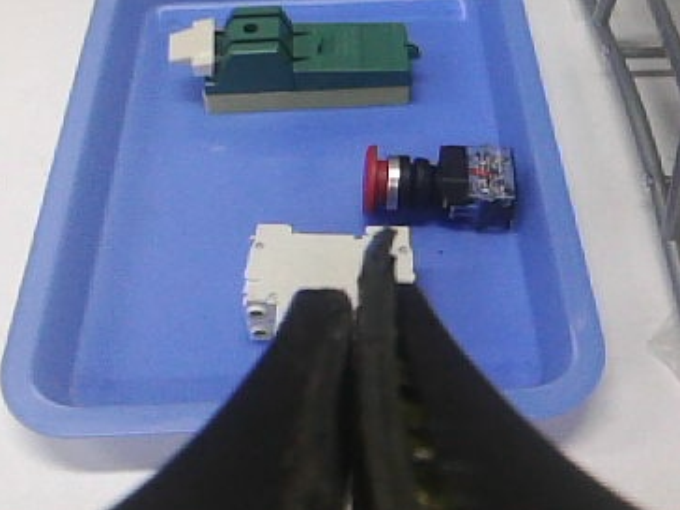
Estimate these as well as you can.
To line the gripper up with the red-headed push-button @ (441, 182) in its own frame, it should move 0.048m to the right and 0.107m down.
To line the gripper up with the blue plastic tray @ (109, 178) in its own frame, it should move 0.126m to the left and 0.120m down.
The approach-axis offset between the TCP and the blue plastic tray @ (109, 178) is 0.357m.
